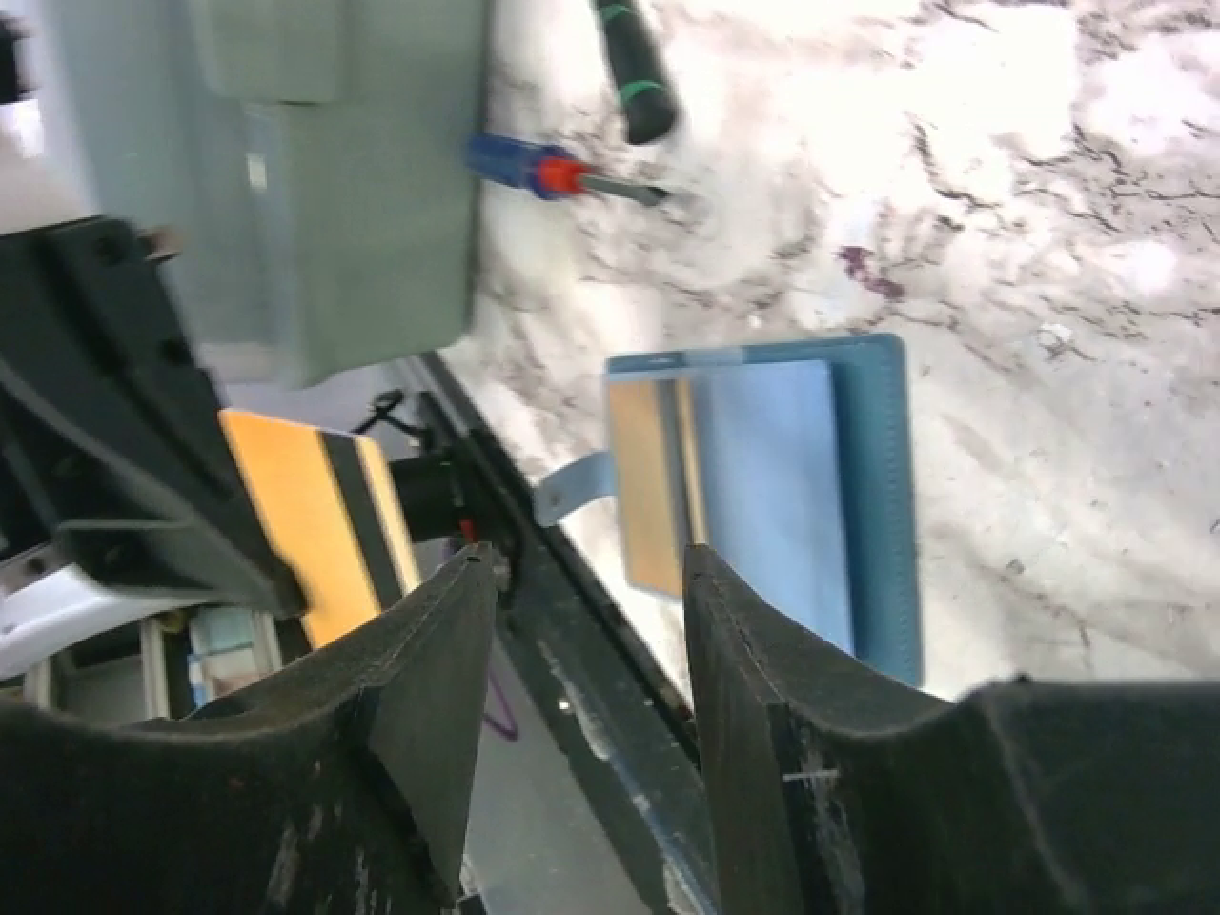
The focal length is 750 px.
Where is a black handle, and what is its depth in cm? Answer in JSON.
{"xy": [650, 109], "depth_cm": 25.8}
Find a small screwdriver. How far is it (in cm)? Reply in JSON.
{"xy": [553, 172], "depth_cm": 31.8}
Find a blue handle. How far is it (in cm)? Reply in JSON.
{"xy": [506, 161], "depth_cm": 35.2}
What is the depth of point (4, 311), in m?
0.189
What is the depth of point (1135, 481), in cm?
15.5
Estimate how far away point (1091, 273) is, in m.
0.155
